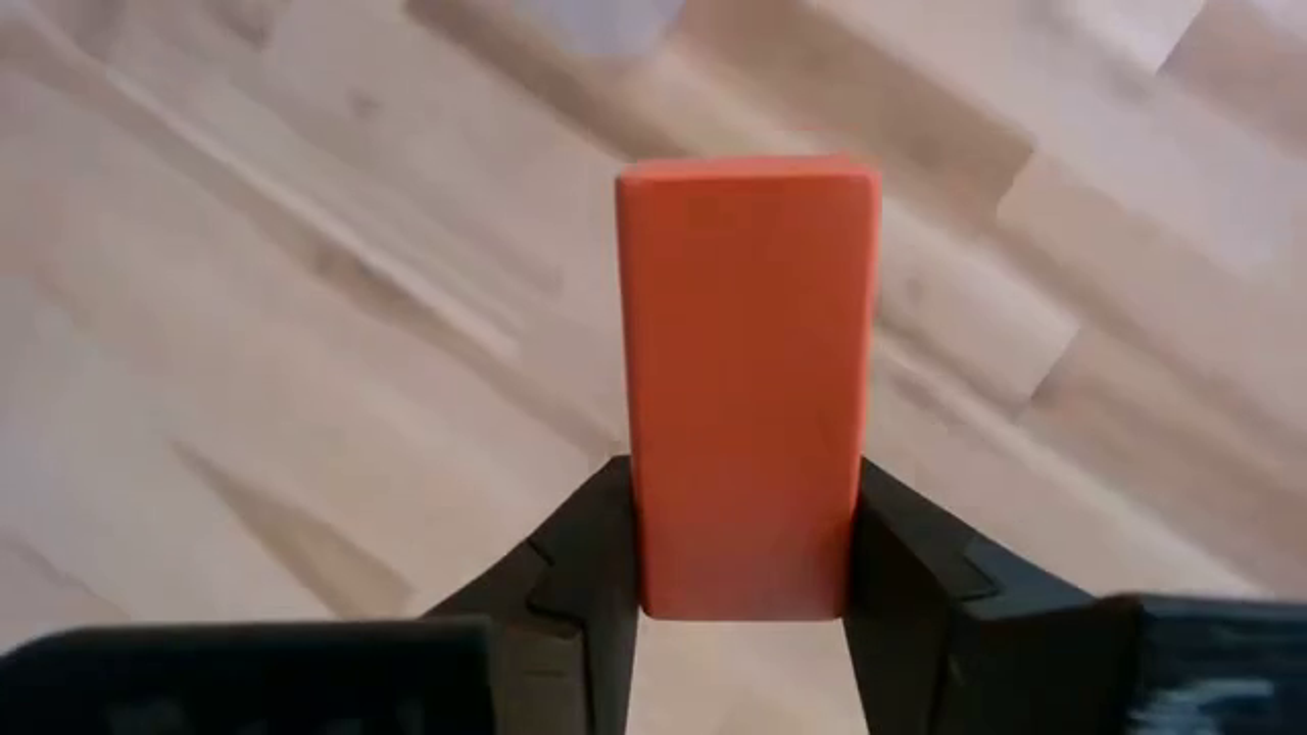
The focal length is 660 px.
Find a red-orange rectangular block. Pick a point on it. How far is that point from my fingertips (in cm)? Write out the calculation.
Where the fingertips would meet: pixel (731, 482), depth ≈ 10.9 cm
Red-orange rectangular block: pixel (746, 231), depth ≈ 7.3 cm
Forward = object depth − fingertip depth = 7.3 − 10.9 = -3.6 cm
Right of the fingertips ≈ -0.2 cm
Down from the fingertips ≈ -3.4 cm
Distance = √(forward² + right² + down²) = √((-3.6)² + (-0.2)² + (-3.4)²) = 5.0 cm
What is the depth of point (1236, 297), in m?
0.234
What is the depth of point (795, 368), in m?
0.078
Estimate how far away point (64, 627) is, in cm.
27.1
